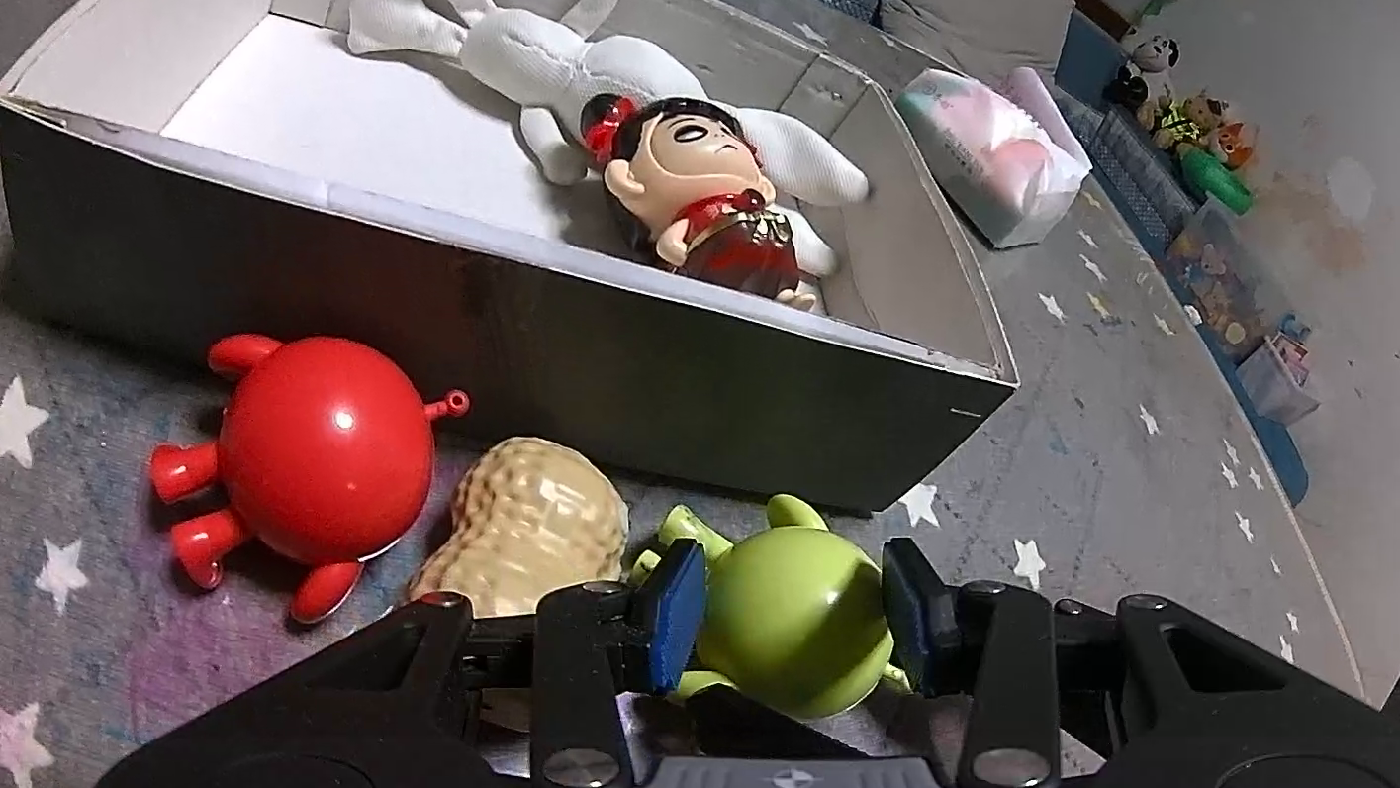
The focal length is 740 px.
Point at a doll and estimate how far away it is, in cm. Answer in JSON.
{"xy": [713, 207], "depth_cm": 22.8}
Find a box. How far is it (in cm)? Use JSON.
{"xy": [494, 317], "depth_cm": 14.8}
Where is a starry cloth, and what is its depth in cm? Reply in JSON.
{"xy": [1088, 435], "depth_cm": 37.9}
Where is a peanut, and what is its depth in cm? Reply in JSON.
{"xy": [534, 526], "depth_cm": 14.6}
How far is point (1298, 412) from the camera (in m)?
1.70
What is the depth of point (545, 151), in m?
0.26
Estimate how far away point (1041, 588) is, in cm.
28.1
